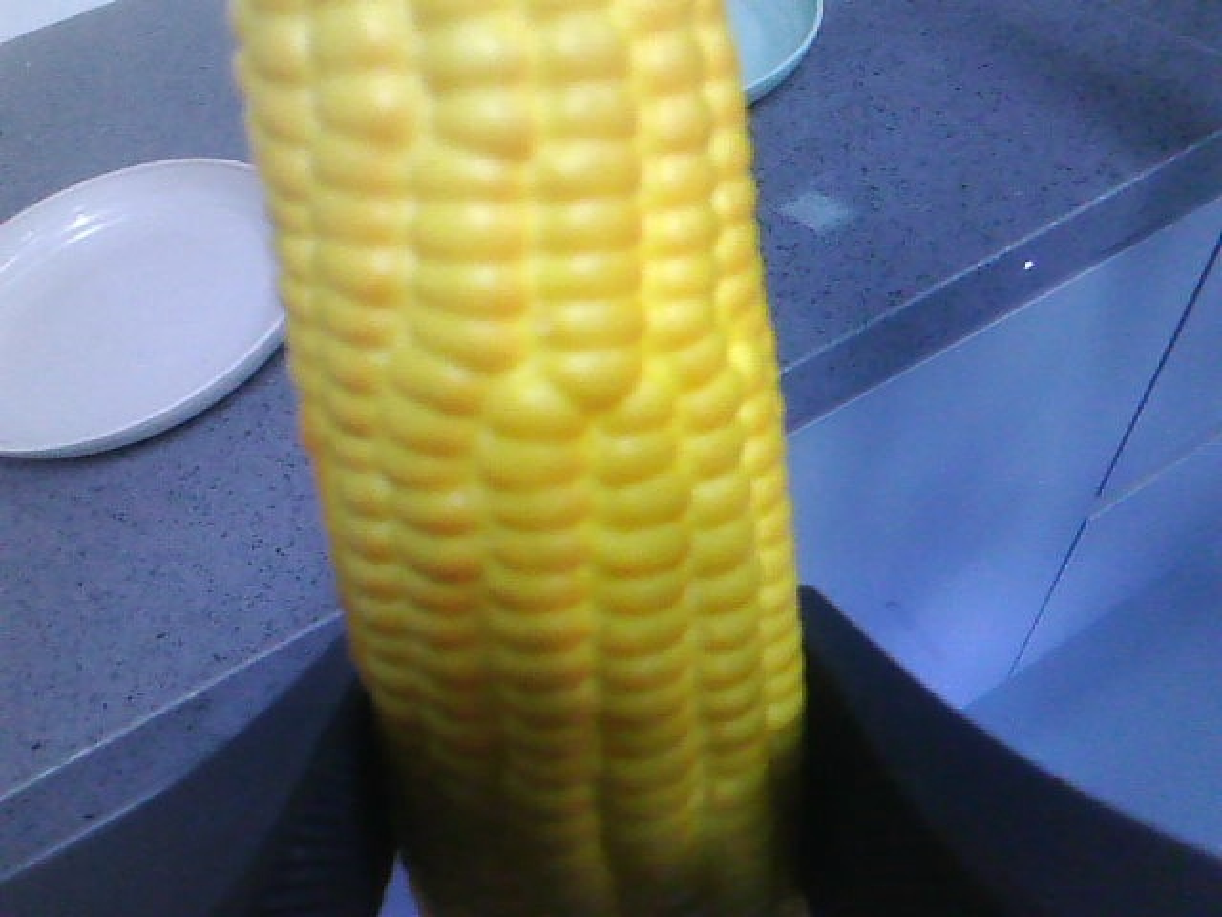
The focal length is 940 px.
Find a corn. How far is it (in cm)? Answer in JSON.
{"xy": [510, 191], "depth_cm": 6.8}
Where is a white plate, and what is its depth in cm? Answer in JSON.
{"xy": [142, 310], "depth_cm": 47.2}
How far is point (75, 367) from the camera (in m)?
0.450
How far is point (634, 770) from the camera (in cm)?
8.4
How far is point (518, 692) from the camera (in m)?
0.081
